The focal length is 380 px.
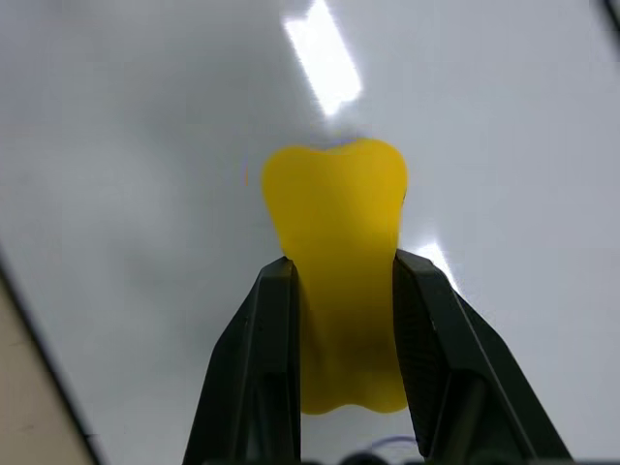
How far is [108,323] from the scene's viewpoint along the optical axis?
0.11 m

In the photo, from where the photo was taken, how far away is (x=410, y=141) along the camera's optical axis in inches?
4.10

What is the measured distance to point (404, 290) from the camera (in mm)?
82

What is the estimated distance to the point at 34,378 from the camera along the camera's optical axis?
11.6 centimetres

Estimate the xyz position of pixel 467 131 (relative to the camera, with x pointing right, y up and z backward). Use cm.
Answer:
(4.4, 2.8, -10.4)

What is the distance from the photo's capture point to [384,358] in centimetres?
9.1

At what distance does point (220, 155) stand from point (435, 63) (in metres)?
0.06

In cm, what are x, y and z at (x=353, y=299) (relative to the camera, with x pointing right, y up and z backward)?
(1.1, -1.6, -8.9)

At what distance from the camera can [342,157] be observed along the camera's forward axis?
0.09 meters

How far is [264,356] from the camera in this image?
2.50 inches

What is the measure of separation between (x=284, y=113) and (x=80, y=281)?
0.08 m

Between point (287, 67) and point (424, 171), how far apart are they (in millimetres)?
47

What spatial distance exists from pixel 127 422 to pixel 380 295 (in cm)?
8.7

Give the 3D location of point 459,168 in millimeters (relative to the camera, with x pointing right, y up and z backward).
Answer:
(42, 18, -105)

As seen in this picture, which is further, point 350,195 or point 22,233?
point 22,233

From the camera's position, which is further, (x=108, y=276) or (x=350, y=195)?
(x=108, y=276)

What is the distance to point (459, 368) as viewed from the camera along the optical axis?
60mm

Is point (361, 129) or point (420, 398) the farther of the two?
point (361, 129)

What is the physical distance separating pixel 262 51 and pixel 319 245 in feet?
0.18

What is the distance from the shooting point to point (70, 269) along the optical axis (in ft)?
0.36
